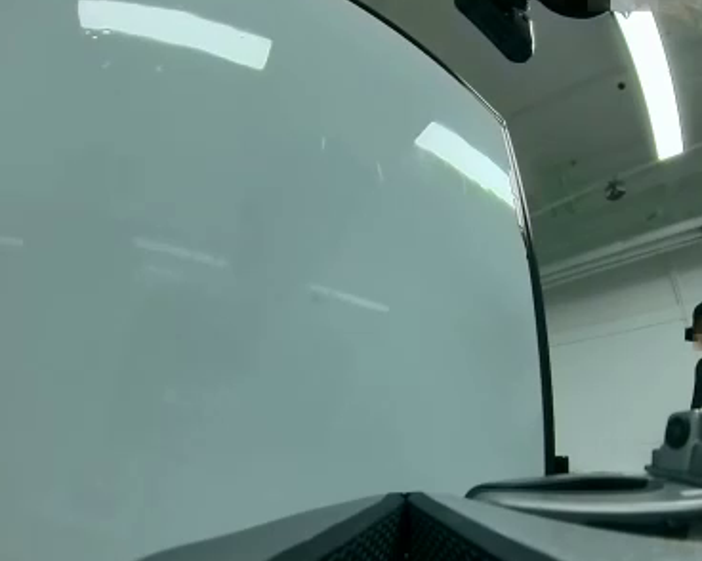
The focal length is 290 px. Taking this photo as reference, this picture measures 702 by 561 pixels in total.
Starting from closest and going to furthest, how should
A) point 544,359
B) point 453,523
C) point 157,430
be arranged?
point 453,523 → point 157,430 → point 544,359

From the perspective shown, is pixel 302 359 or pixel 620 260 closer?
pixel 302 359

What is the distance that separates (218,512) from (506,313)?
0.270 meters

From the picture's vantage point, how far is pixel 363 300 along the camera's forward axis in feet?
0.580

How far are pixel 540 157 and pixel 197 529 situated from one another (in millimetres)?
3075

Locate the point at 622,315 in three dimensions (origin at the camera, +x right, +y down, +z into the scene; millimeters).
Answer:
(2855, 234, 2261)

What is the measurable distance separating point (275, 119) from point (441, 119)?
20.4 cm

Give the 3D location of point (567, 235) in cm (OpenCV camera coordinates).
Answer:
(228.3, -58.4, 262.9)

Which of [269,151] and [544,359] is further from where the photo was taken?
[544,359]

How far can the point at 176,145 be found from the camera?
152 mm

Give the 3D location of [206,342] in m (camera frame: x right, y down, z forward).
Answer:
(-0.068, 0.027, 0.127)

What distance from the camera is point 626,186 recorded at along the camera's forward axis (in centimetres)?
205.8

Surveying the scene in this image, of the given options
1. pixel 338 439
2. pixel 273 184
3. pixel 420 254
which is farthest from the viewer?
pixel 420 254

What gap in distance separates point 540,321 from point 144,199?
360 millimetres

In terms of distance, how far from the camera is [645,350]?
1952 millimetres

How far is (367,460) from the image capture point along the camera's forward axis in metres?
0.141

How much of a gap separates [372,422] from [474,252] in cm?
18.0

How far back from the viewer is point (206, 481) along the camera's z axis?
0.340 feet

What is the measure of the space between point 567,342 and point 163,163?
348.7cm

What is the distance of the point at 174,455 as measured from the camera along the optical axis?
0.336ft

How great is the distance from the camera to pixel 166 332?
0.121 m

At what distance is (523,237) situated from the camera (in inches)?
12.54

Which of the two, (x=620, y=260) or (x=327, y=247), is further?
(x=620, y=260)
